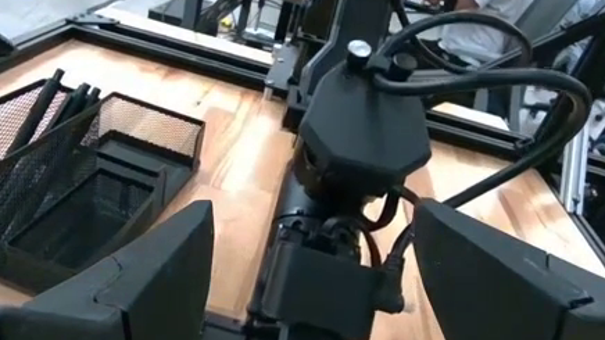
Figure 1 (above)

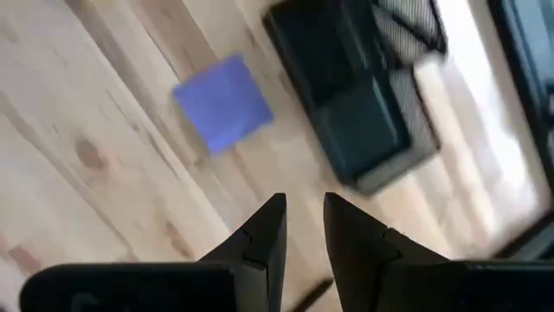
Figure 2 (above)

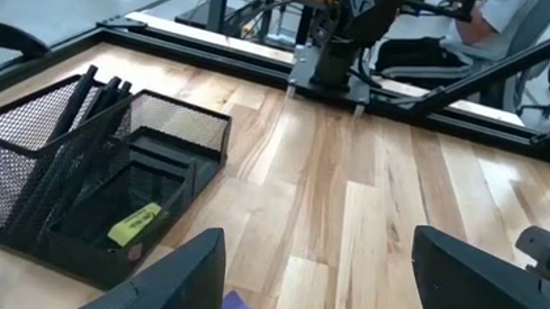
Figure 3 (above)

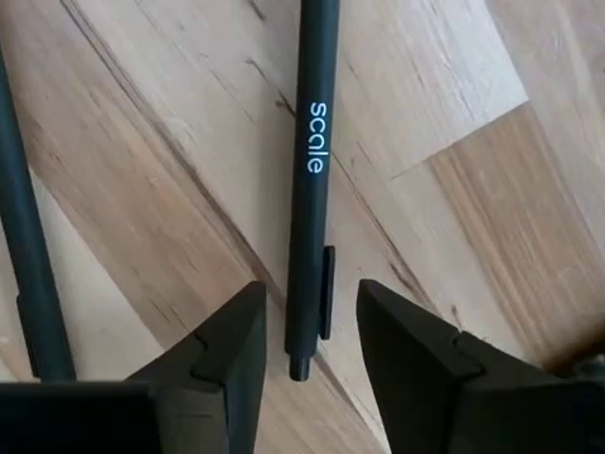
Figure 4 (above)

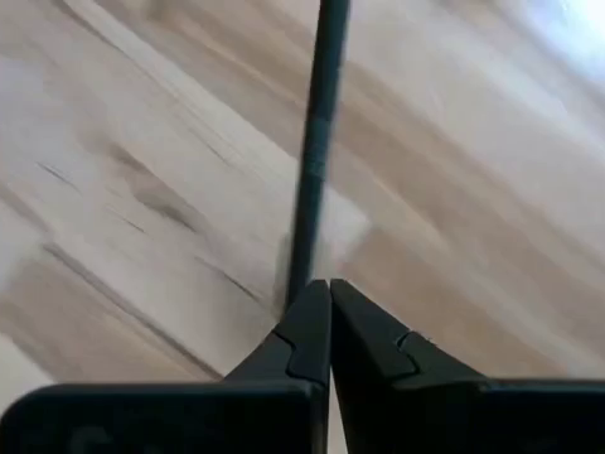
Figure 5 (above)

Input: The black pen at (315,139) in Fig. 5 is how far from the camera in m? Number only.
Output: 0.184
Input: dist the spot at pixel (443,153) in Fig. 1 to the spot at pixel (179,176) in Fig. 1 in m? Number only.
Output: 0.388
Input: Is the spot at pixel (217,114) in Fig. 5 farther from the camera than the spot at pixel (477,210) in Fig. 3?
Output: No
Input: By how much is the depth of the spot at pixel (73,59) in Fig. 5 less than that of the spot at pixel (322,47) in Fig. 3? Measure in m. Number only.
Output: 0.451
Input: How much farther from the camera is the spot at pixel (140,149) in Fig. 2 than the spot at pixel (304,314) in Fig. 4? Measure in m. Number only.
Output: 0.152
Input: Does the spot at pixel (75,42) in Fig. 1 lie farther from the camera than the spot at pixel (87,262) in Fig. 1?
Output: Yes
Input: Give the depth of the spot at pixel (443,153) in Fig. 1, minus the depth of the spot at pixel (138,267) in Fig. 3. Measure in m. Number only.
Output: 0.330
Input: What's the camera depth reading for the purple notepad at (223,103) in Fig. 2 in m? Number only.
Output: 0.286
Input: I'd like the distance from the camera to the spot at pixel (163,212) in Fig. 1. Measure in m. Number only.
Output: 0.402
